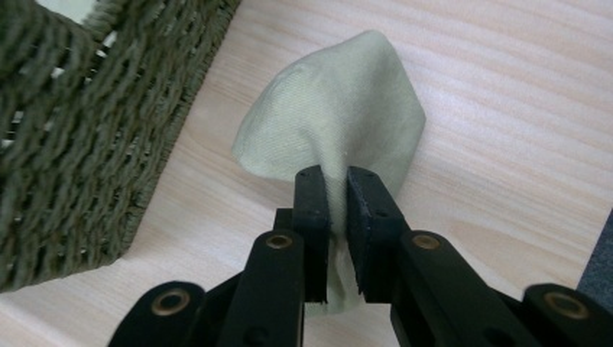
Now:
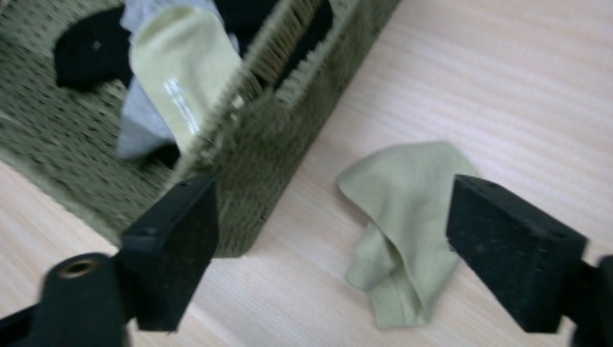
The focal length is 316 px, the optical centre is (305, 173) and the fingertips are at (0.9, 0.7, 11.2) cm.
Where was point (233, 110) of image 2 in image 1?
out of view
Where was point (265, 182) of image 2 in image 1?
[107, 157]
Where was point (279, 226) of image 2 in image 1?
[165, 213]
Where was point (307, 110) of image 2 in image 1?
[154, 34]
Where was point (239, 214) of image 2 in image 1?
[72, 210]
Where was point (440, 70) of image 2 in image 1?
out of view
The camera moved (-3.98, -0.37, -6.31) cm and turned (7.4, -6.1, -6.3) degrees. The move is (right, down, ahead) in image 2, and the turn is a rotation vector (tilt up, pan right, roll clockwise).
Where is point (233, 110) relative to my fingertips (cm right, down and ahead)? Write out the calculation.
In image 1: out of view, so can't triangulate
Estimated depth ≈ 12.7 cm
Right of the camera = (x - centre x) × depth / focal length = (233 - 305) × 12.7 / 316 = -2.9 cm
Down from the camera = (y - centre y) × depth / focal length = (110 - 173) × 12.7 / 316 = -2.5 cm
From the fingertips = (right, down, depth) - fingertips = (-2.9, -2.5, 12.7) - (0.9, 0.7, 11.2) = (-3.8, -3.2, 1.5) cm
Is that point where the fingertips would close? no
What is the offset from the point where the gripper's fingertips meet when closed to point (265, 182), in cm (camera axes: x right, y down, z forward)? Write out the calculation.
In image 1: (107, 157)
Lens distortion: small
Without the rotation = (107, 157) rotated by (-7.4, 6.1, 6.3) degrees = (152, 179)
Parallax in x = 152 - 265 = -113 px
Pixels from centre = 152 - 305 = -153 px
Depth = (focal length × move right - pixels from centre × move ahead) / parallax = (316 × (-3.98) - (-153) × (-6.31)) / (-113) = (-1257.68 - 965.43) / (-113) = -2223.11 / (-113) = 19.7 cm
Right of the camera = (x - centre x) × depth / focal length = (265 - 305) × 19.7 / 316 = -2.5 cm
Down from the camera = (y - centre y) × depth / focal length = (182 - 173) × 19.7 / 316 = 0.6 cm
From the fingertips = (right, down, depth) - fingertips = (-2.5, 0.6, 19.7) - (0.9, 0.7, 11.2) = (-3.4, -0.1, 8.5) cm
Is that point where the fingertips would close? no
